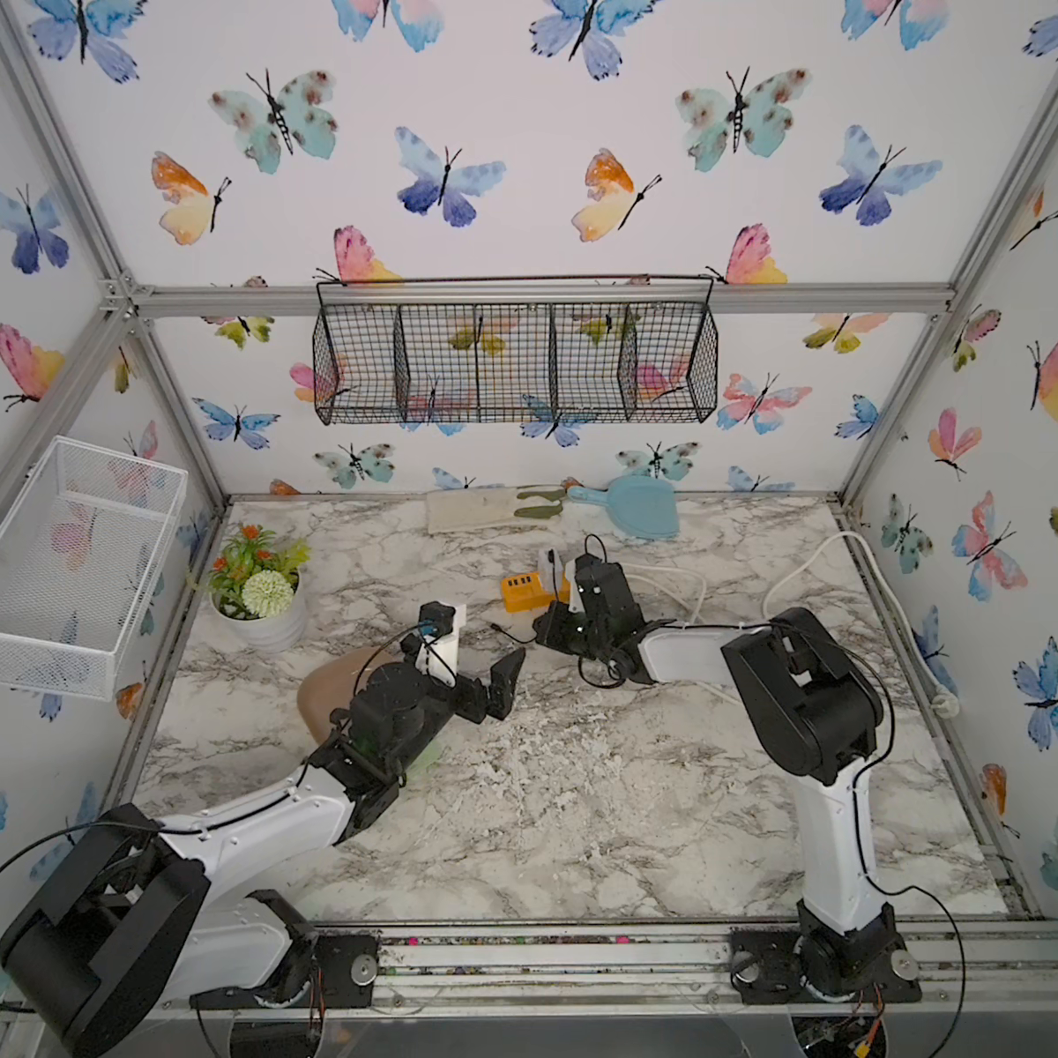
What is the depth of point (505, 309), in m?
0.950
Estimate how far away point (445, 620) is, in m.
0.703
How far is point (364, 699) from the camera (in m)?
0.625
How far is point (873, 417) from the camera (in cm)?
113.8
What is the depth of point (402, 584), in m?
1.111
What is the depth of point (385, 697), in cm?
62.8
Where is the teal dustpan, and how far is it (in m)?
(644, 506), 1.220 m
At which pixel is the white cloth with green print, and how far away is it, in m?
(456, 510), 1.204 m
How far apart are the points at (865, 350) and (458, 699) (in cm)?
83.4
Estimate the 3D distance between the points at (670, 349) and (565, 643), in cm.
46.5
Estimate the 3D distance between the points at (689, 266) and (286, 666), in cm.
83.2
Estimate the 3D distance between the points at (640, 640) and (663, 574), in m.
0.393
